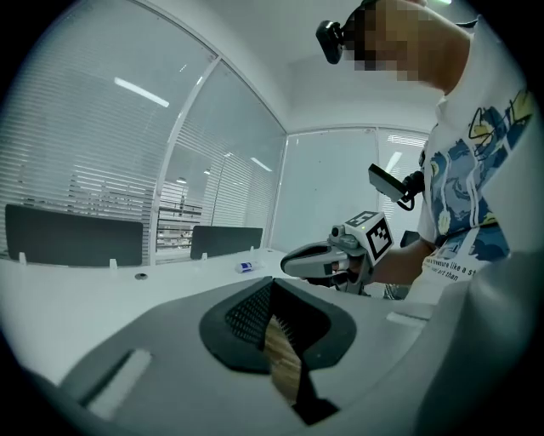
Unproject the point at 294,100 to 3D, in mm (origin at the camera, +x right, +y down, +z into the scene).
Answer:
(355, -1763, 1578)

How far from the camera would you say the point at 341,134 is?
49.26 inches

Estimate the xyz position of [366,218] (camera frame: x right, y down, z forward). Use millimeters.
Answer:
(158, 5, 184)

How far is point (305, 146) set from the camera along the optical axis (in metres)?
1.463

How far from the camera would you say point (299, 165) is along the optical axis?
148.6cm

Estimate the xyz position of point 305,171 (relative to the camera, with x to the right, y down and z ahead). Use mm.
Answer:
(402, -516, 1445)

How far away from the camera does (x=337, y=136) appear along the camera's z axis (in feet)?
4.187

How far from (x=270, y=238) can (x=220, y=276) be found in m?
0.938

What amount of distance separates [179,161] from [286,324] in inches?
35.61

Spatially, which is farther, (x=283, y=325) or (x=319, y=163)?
(x=319, y=163)

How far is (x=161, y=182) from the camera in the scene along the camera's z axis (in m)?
0.567

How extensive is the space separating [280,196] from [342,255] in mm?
1441

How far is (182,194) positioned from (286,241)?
116.8 centimetres

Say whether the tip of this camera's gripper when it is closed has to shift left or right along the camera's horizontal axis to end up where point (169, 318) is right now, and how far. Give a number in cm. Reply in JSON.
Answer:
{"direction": "left", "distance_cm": 5.9}

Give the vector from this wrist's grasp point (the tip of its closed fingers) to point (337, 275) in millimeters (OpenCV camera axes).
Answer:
(106, 51, 87)

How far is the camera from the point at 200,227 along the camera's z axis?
0.788 metres

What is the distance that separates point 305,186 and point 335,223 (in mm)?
526

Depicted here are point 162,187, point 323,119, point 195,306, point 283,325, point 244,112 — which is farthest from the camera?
point 323,119

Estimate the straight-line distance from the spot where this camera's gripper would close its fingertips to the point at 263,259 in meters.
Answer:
1.096

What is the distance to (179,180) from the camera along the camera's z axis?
2.208ft

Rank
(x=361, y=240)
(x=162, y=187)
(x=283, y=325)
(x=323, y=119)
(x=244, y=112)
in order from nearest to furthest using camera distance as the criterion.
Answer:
(x=283, y=325), (x=361, y=240), (x=162, y=187), (x=244, y=112), (x=323, y=119)

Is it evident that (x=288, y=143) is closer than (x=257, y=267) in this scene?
No

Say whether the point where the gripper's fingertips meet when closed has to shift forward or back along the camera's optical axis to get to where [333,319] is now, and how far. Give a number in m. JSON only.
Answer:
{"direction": "back", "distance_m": 0.061}

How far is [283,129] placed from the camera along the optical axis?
61.04 inches

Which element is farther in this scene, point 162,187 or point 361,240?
point 162,187

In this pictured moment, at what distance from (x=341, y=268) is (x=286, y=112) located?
2.034 m

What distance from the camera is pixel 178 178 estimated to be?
2.192 feet
